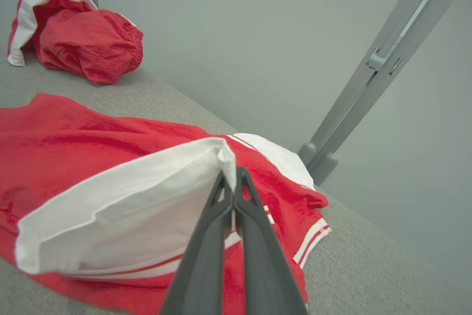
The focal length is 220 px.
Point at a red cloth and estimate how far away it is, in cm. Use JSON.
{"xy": [86, 40], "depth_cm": 29.4}
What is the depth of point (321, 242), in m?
0.230
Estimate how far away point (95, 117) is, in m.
0.257
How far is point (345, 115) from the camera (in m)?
0.502
